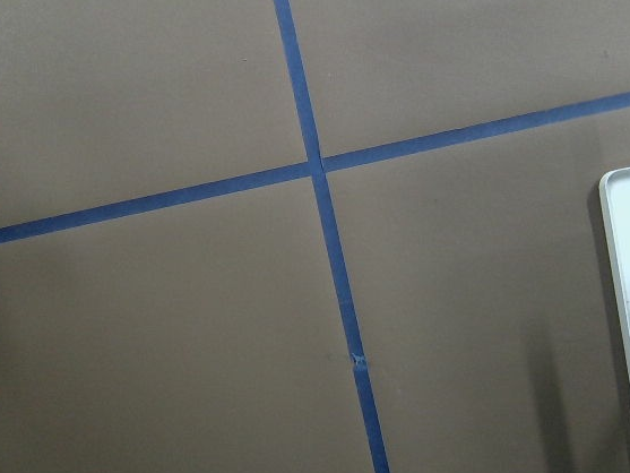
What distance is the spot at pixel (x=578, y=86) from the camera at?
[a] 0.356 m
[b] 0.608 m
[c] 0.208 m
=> [a] 0.356 m
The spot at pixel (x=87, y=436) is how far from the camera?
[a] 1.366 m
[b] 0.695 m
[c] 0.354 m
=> [c] 0.354 m
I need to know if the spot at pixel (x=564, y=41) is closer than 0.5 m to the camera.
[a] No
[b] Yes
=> [b] Yes
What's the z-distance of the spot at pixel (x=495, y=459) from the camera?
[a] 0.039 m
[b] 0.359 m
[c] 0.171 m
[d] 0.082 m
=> [b] 0.359 m
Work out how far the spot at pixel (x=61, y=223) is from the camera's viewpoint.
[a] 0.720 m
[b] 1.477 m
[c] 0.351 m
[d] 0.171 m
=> [c] 0.351 m
